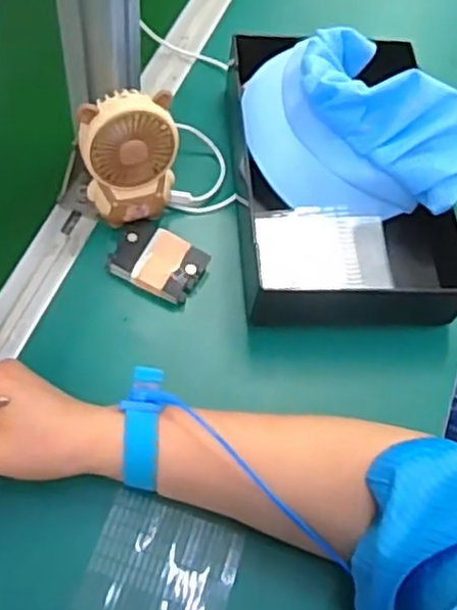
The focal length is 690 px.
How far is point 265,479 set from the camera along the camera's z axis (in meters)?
0.425

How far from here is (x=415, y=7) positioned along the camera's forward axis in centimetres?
79.3

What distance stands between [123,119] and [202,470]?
24.9 cm

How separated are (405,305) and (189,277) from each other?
17.2cm

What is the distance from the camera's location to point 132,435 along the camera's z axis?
42.0 cm

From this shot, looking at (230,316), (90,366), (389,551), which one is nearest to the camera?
(389,551)

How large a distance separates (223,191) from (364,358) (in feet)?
0.603

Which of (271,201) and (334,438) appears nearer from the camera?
(334,438)

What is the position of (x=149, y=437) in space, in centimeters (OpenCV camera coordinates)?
(-4.9, 8.3, 42.2)

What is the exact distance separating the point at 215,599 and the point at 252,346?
7.29 inches

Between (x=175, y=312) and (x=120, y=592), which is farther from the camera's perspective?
(x=175, y=312)

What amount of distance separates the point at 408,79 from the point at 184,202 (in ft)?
0.652

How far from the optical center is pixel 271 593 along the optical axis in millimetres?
435

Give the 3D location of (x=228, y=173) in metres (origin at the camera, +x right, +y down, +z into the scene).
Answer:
(0.000, -0.115, 0.601)

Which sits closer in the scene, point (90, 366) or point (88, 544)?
point (88, 544)

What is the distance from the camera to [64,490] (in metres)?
0.447

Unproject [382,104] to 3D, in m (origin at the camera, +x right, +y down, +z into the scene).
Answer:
(0.121, -0.157, 0.546)

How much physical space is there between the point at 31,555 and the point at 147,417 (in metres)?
0.115

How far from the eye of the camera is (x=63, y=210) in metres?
0.573

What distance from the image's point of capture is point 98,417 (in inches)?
16.56

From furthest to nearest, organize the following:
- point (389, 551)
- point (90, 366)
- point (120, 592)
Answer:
1. point (90, 366)
2. point (120, 592)
3. point (389, 551)

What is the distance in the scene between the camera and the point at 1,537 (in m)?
0.427

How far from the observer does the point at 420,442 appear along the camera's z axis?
0.421m
